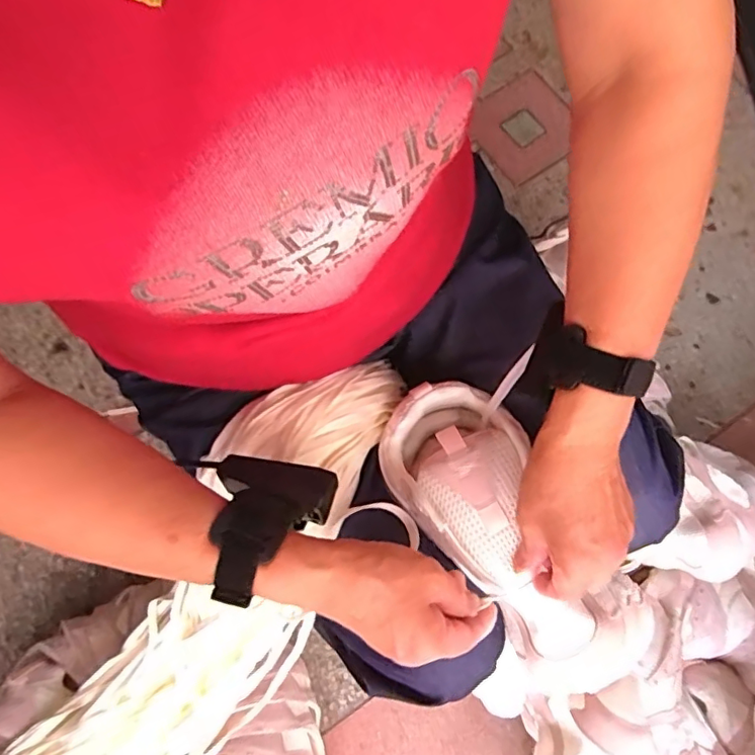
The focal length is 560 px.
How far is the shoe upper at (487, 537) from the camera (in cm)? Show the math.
Edge pixels: (399, 403), (595, 633)
Physical size ≈ 22.4 cm
Size in the image = √((595 − 399)² + (633 − 403)²) = 302 px
Distance = focal length × physical size / size in the image = 560 × 22.4 / 302 = 41.5 cm
